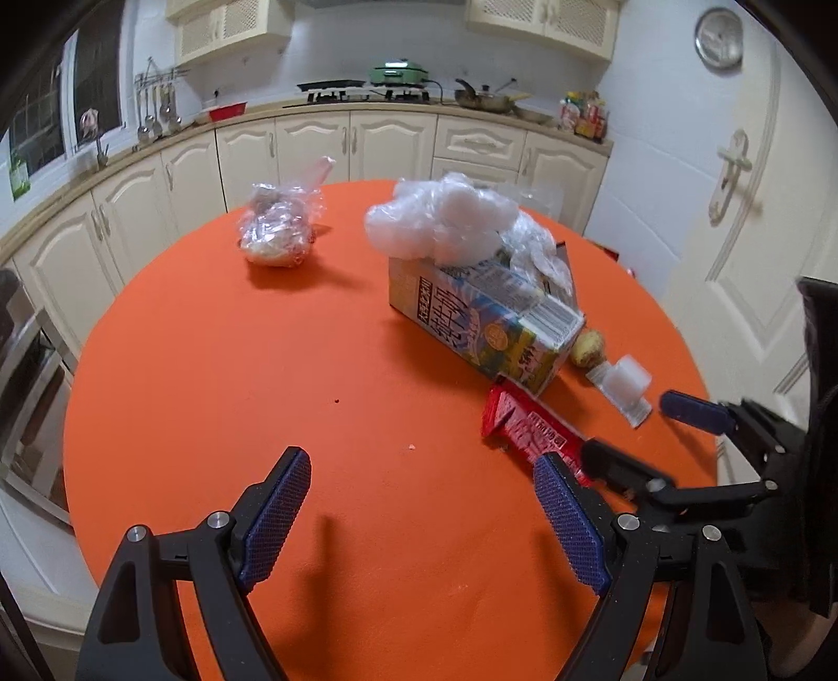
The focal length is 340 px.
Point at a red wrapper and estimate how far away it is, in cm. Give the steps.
Location: (529, 425)
Opposite edges: (526, 460), (552, 414)
Size in pixels = √((552 − 526)² + (460 − 414)²) = 53 px
Real size ≈ 2.7 cm
Depth = focal length × real size / size in pixels = 340 × 2.7 / 53 = 17.3 cm
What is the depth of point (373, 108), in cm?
123.0
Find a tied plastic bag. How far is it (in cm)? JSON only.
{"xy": [278, 231], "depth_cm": 24.9}
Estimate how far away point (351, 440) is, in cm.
17.5
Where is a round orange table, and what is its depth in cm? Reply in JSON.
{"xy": [210, 367], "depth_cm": 19.9}
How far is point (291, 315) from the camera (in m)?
0.240
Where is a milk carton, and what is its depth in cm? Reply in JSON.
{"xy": [482, 325], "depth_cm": 18.6}
